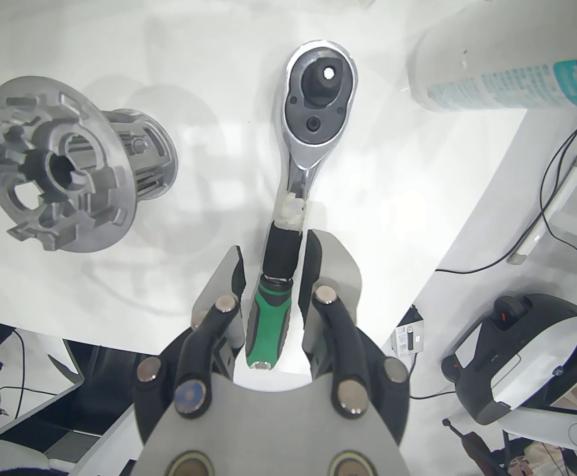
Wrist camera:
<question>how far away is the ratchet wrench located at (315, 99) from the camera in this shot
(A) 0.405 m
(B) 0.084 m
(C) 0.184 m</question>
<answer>B</answer>
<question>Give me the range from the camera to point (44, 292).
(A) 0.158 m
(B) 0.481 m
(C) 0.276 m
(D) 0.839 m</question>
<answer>A</answer>
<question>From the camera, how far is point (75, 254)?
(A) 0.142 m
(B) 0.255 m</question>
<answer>A</answer>
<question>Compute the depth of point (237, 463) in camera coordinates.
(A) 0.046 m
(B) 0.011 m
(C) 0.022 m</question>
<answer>A</answer>
